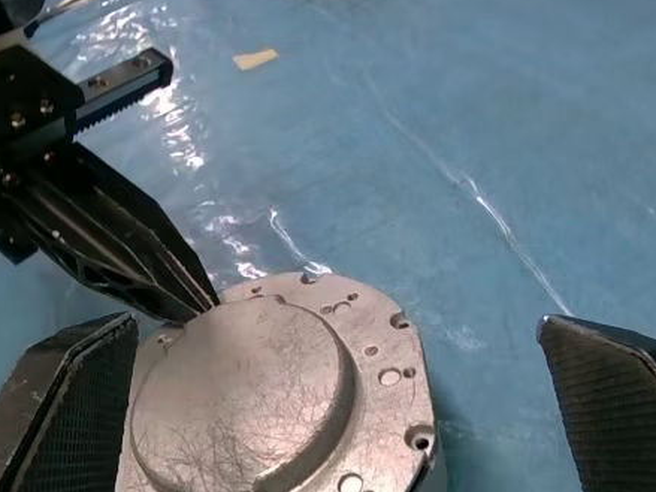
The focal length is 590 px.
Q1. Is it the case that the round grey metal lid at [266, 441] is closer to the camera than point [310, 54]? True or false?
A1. true

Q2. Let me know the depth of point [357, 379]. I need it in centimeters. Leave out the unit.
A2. 14.2

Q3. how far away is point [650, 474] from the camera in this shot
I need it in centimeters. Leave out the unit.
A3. 7.4

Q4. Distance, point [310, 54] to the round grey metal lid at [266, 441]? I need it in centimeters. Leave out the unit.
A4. 28.6

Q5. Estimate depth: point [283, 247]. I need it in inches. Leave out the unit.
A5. 9.6

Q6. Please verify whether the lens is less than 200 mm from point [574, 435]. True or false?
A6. true

